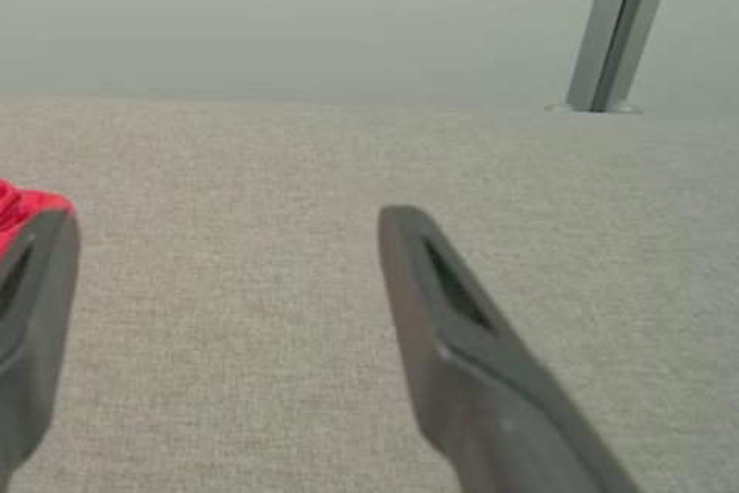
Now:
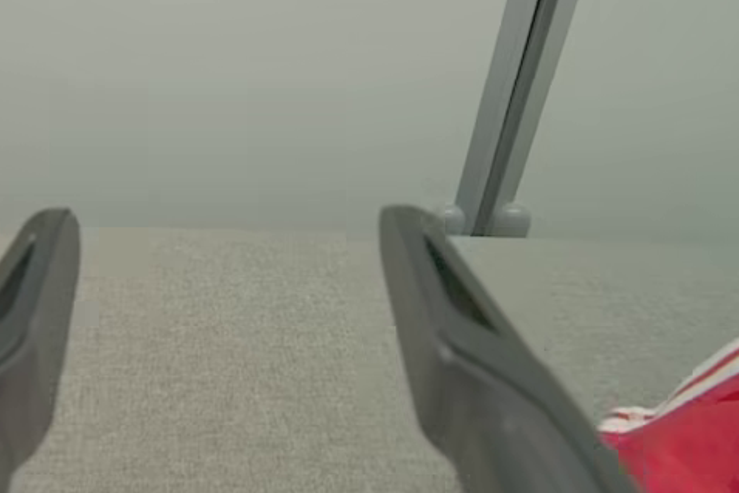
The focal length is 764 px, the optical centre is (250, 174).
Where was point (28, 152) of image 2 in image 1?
[164, 53]
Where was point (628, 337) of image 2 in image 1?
[715, 181]
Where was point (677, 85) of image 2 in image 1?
out of view
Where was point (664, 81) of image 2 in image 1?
out of view
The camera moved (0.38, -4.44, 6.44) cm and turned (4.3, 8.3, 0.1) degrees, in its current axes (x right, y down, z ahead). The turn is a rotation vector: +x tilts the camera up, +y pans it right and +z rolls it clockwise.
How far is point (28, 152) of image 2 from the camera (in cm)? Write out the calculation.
Same point in image 1: (164, 53)
Lens distortion: small
Corrected for the turn = (164, 53) rotated by (-4.3, -8.3, -0.1) degrees = (50, 109)
Disparity in y = 109 - 152 = -43 px
Pixels from centre = 109 - 174 = -65 px
Depth = (focal length * move down - pixels from centre * move ahead) / disparity = (764 * (-4.44) - (-65) * 6.44) / (-43) = (-3392.16 - (-418.6)) / (-43) = -2973.56 / (-43) = 69.2 cm
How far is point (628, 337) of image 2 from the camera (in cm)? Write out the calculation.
Same point in image 1: (715, 181)
Lens distortion: small
Corrected for the turn = (715, 181) rotated by (-4.3, -8.3, -0.1) degrees = (576, 235)
Disparity in y = 235 - 337 = -102 px
Pixels from centre = 235 - 174 = 61 px
Depth = (focal length * move down - pixels from centre * move ahead) / disparity = (764 * (-4.44) - 61 * 6.44) / (-102) = (-3392.16 - 392.84) / (-102) = -3785 / (-102) = 37.1 cm
